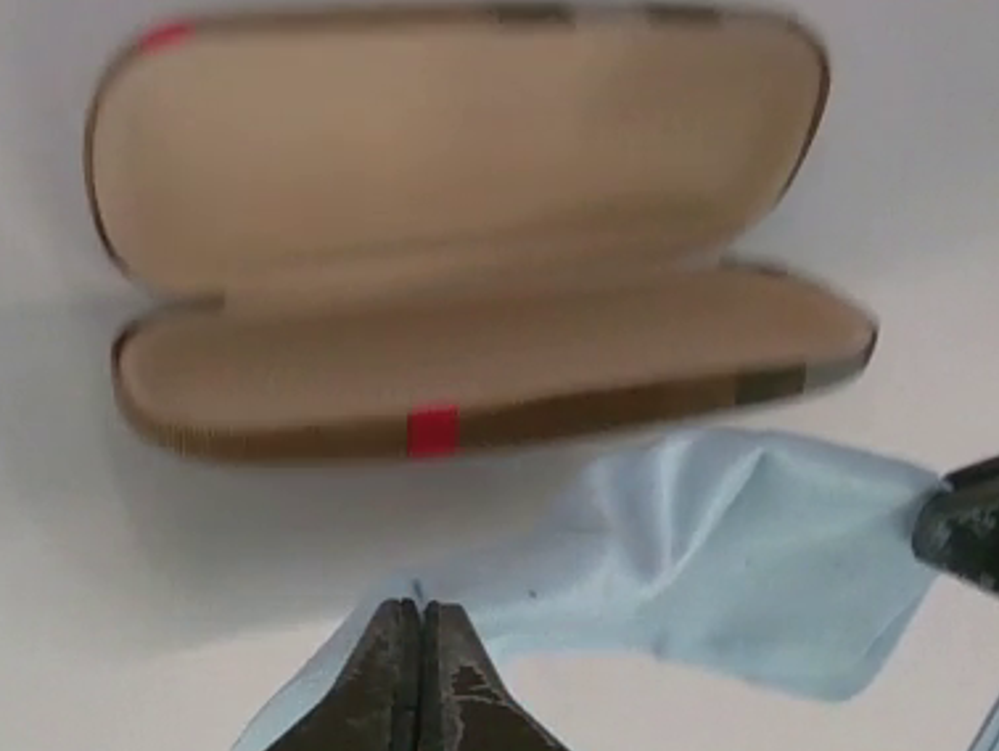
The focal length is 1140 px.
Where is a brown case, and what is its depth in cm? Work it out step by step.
Location: (432, 197)
Endpoints: (112, 253), (781, 197)
Span in pixels = √((781 - 112)² + (253 - 197)²) = 671 px
True span ≈ 15.4 cm
Distance from the camera = focal length × true span / span in pixels = 1140 × 15.4 / 671 = 26.2 cm
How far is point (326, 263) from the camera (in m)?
0.246
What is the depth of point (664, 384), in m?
0.217
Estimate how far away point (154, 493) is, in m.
0.241
